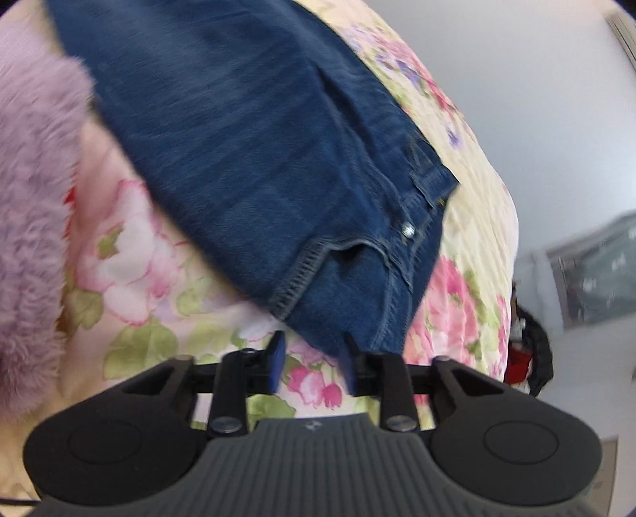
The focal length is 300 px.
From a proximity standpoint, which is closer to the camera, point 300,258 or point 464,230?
point 300,258

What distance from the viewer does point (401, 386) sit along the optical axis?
0.073 metres

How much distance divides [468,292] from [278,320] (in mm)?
328

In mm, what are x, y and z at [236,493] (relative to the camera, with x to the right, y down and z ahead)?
(-13, 37, 37)

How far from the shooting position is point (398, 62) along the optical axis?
0.568 metres

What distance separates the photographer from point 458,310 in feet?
1.204

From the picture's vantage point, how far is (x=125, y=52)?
16.7cm

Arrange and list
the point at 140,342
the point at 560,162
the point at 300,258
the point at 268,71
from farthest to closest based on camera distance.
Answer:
the point at 560,162 > the point at 268,71 > the point at 300,258 > the point at 140,342

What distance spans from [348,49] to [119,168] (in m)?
0.447

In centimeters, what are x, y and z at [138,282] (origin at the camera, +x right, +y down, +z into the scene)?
(-9.6, 0.8, 14.2)

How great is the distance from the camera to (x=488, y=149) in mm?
1586

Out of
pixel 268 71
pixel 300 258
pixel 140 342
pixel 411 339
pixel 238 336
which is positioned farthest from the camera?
pixel 411 339

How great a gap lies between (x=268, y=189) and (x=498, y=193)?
732 mm

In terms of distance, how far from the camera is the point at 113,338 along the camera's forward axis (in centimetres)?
12.4

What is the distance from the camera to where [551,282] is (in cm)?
170.1

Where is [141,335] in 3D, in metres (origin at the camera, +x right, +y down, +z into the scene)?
(-0.092, 0.036, 0.136)

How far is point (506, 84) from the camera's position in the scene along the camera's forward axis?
4.226 feet

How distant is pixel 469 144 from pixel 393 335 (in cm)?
66.9

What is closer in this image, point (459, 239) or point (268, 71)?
point (268, 71)

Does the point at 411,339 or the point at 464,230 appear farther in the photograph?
the point at 464,230

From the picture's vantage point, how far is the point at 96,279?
0.124m

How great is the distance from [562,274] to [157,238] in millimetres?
2407

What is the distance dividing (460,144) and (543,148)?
4.464ft
